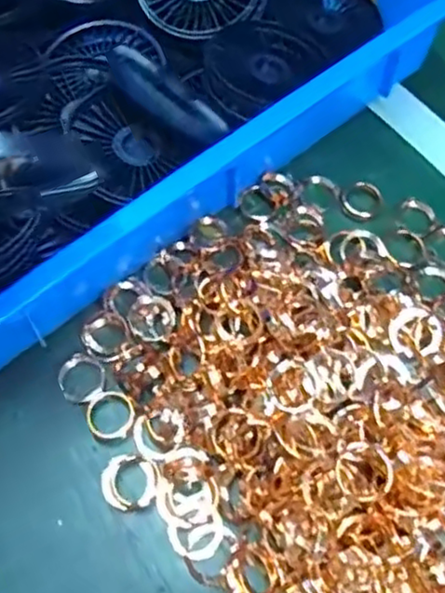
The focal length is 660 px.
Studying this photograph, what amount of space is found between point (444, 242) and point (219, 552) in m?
0.238

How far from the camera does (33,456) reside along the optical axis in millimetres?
375

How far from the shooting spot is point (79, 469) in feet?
1.220

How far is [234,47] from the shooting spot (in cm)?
43.2

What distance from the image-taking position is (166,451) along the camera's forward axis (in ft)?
1.219

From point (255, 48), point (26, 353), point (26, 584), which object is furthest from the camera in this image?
point (255, 48)

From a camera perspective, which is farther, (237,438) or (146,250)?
(146,250)

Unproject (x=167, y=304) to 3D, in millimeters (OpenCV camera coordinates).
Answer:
(-33, 4, 398)

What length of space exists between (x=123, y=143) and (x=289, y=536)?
242mm

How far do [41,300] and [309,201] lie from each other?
18.5 centimetres

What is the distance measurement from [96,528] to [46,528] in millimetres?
26

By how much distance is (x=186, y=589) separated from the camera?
0.348 meters

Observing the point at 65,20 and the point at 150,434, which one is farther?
the point at 65,20

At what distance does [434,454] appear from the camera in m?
0.329

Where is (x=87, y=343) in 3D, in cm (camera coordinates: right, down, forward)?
(-7.9, 2.7, 39.1)

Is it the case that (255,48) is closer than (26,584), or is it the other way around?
(26,584)

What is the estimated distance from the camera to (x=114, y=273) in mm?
407

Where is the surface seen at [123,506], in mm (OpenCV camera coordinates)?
(-53, 110, 361)

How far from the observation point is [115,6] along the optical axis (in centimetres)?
45.5

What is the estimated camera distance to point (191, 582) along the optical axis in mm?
349

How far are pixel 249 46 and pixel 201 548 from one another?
1.028 ft

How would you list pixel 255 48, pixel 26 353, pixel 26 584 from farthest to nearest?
pixel 255 48
pixel 26 353
pixel 26 584

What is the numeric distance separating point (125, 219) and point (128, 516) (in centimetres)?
15.9
